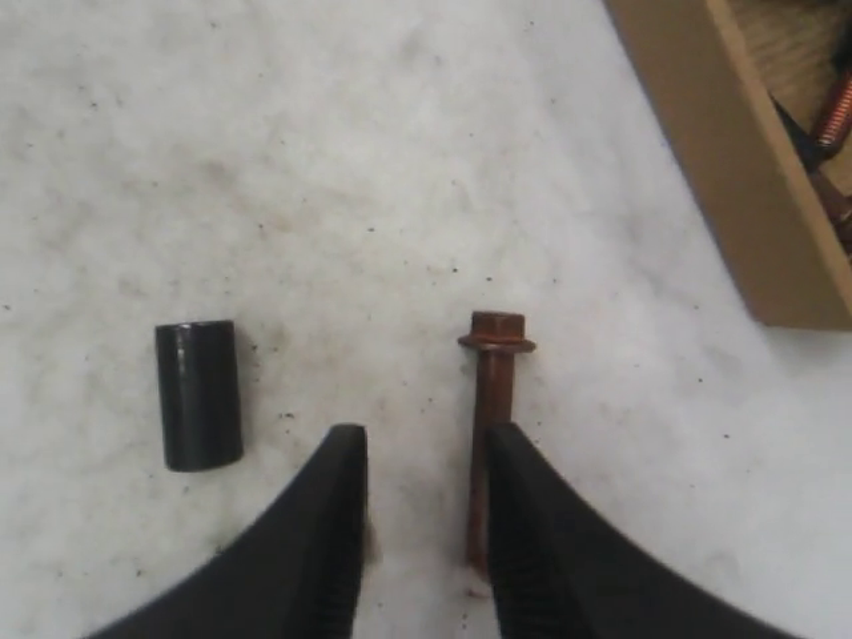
[INFO] the short black sleeve camera distance: 0.150 metres
[INFO] the bench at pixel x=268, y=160 distance from viewpoint: 0.168 metres
[INFO] length estimate for the short black sleeve: 0.034 metres
